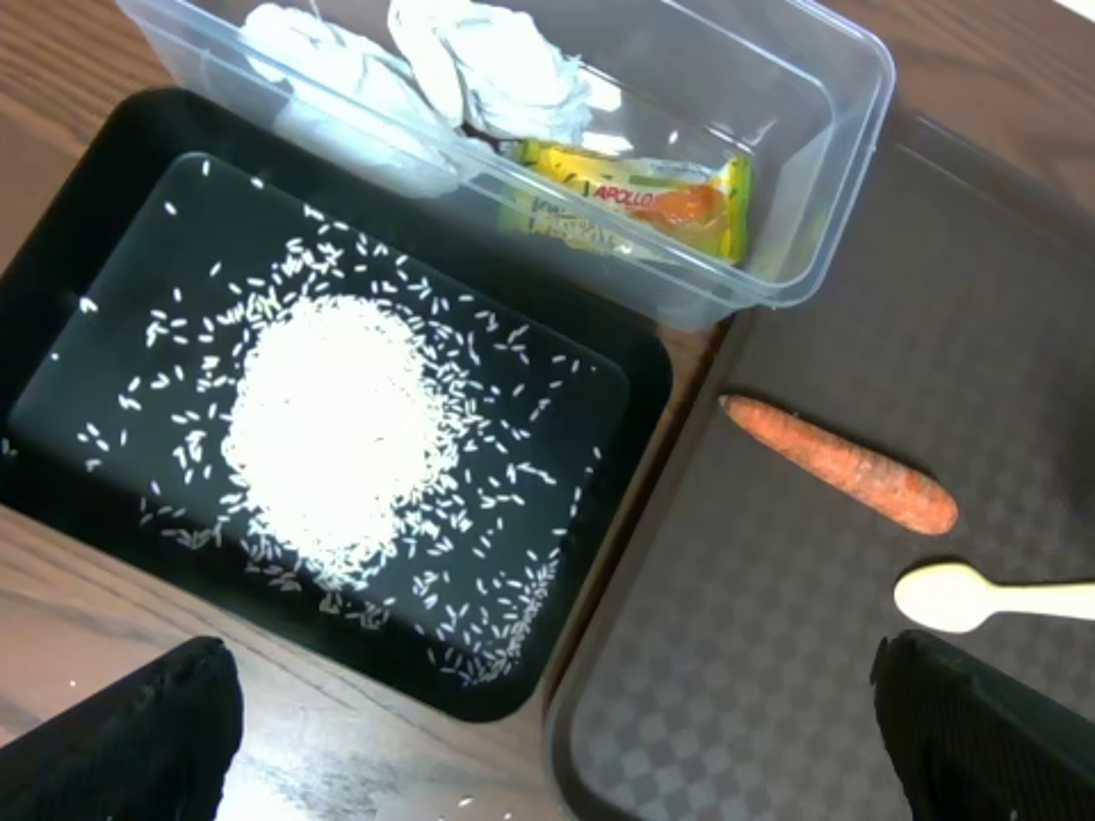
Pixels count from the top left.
In the actual world, the carrot near [858, 470] is how far from the black tray near [190, 190] (inches)? A rough figure will do. Tell me briefly.
Best guess: 14 inches.
Tell me the width of the black tray near [190, 190] in the real world. In inches, please. A rough figure will do. Tell me briefly.
Best guess: 11 inches.
What depth does the camera see the carrot near [858, 470] at (inches)? A rough figure will do. Tell me briefly.
The carrot near [858, 470] sits about 15 inches away.
How far is the black tray near [190, 190] from me, looking through this camera (inches)? A rough figure will do. Tell me briefly.
Approximately 14 inches.
